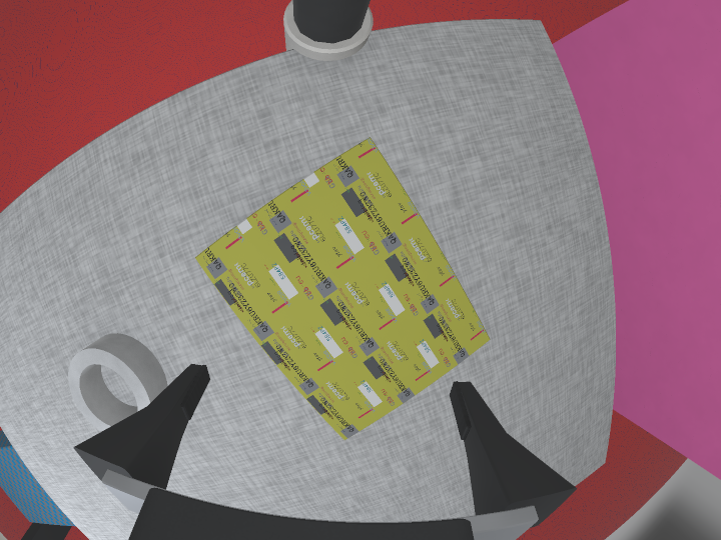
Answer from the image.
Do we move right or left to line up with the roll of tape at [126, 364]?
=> I'm going with left.
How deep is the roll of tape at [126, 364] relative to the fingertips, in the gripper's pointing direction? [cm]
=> Approx. 8.3 cm.
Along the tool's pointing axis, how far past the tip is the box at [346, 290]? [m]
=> Still 0.113 m.
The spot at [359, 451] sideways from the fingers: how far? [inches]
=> I'd say 0.5 in right.
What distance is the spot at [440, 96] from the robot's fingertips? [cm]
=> The gap is 30.4 cm.
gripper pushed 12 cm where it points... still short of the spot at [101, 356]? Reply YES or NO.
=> NO
